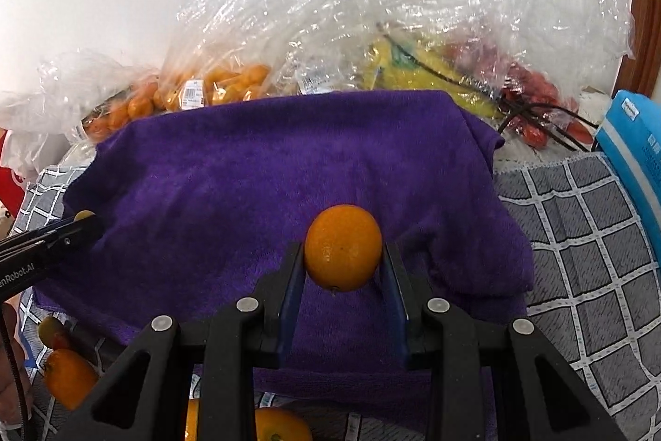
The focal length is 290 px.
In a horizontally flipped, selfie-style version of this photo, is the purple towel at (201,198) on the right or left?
right
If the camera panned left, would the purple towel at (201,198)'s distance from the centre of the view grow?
no
